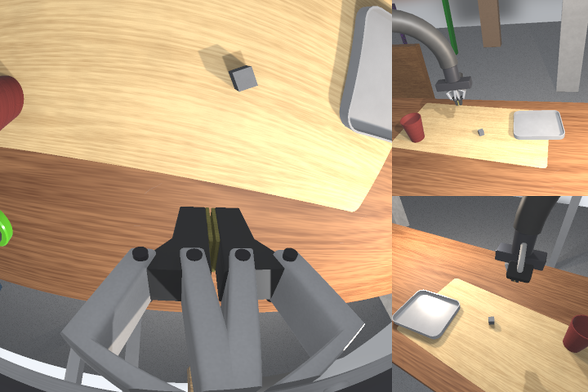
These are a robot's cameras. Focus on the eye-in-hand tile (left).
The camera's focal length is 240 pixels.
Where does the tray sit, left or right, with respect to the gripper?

The lateral correction needed for the tray is to the right.

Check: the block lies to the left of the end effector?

no

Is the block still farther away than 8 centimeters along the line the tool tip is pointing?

yes

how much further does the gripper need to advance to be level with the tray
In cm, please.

The axial distance from the jaws to the tray is 19.8 centimeters.

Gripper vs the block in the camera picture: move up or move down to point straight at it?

To line up on the block, the camera view shows the gripper should go up.

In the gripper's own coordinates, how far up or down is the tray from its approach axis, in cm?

For the arm to point straight at the tray, its up/down shift in the gripper's own frame is 8.7 centimeters up.

